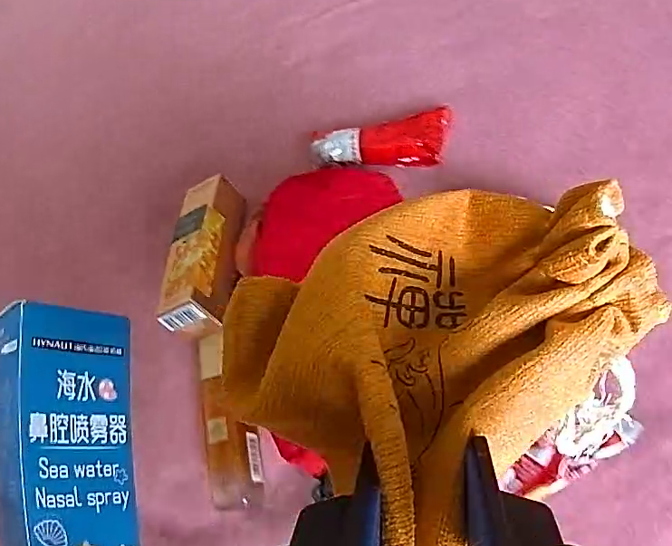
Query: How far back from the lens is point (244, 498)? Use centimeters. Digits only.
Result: 33.3
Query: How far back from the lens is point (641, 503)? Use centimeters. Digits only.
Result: 23.9
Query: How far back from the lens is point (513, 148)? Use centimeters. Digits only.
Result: 35.8
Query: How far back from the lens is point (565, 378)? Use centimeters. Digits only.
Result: 11.4
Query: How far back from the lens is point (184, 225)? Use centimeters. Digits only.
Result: 39.0
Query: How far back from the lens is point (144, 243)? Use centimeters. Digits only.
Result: 46.4
